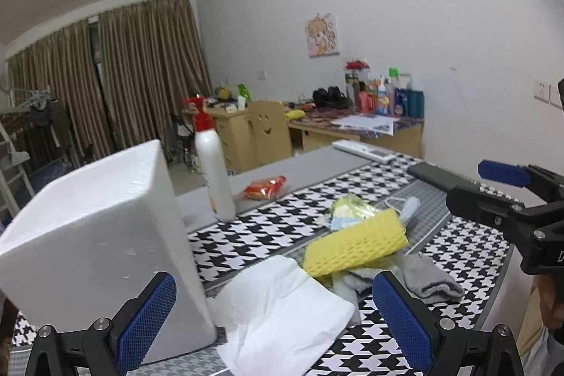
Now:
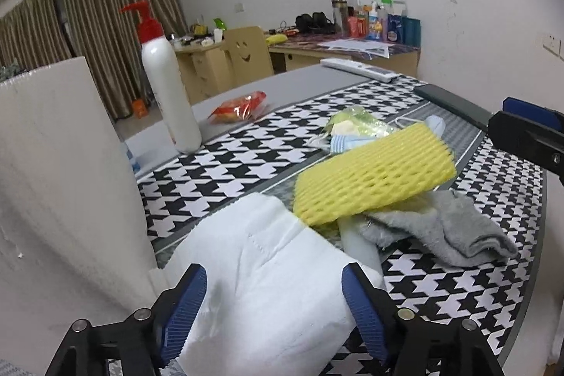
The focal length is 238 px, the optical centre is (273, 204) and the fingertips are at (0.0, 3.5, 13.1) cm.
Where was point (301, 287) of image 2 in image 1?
[305, 311]
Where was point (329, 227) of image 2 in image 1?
[325, 279]
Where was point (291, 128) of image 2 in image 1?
[305, 208]
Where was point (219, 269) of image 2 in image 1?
[254, 300]
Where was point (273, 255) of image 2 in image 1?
[289, 293]
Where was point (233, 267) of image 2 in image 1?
[263, 299]
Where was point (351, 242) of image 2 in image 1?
[339, 288]
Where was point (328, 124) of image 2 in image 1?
[332, 206]
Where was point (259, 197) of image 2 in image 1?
[281, 258]
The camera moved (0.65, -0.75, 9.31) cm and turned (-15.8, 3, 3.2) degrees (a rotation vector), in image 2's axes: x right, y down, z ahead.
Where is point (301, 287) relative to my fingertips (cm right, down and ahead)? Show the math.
Same point in image 1: (305, 311)
Lens distortion: too large to triangulate
Estimated depth ≈ 12.5 cm
Right of the camera ≈ 1.5 cm
Down from the camera ≈ 4.6 cm
Offset = (right, down, depth) − fingertips = (1.5, 4.6, 12.5) − (0.0, 3.5, 13.1) = (1.5, 1.1, -0.6) cm
Would closing now pinch that exact spot? yes
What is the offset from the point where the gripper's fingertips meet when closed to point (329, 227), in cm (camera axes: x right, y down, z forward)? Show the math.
Same point in image 1: (325, 279)
Lens distortion: too large to triangulate
Estimated depth ≈ 16.0 cm
Right of the camera = (x − centre x) × depth / focal length = (329 − 273) × 16.0 / 238 = 3.8 cm
Down from the camera = (y − centre y) × depth / focal length = (227 − 204) × 16.0 / 238 = 1.5 cm
Offset = (right, down, depth) − fingertips = (3.8, 1.5, 16.0) − (0.0, 3.5, 13.1) = (3.8, -2.0, 2.9) cm
Would closing now pinch that exact spot? no
